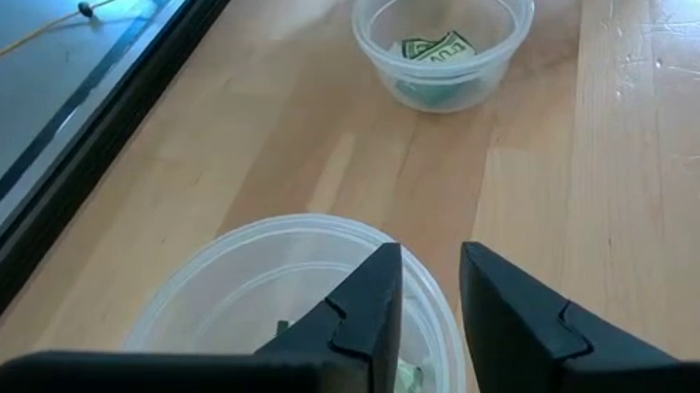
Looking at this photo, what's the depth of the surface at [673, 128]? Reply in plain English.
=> It's 25.6 cm away.
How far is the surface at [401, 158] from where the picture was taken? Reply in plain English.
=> About 27.7 cm.
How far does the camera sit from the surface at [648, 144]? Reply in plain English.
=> The surface at [648, 144] sits about 25.3 cm away.
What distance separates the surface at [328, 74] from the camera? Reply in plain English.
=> That's 33.0 cm.
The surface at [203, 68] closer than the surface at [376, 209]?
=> No.
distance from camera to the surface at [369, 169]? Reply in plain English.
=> Maybe 27.6 cm.
